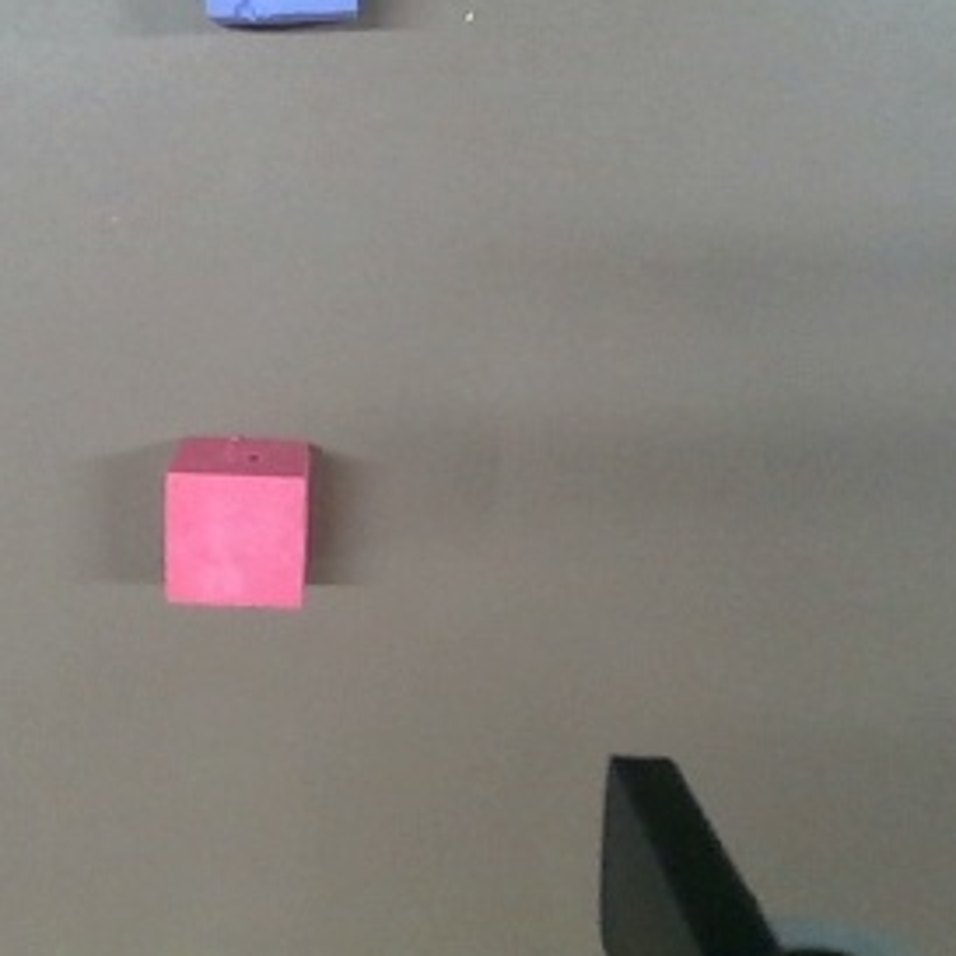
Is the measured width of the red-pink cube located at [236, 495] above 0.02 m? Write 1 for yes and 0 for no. 1
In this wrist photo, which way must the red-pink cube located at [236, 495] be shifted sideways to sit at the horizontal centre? Right
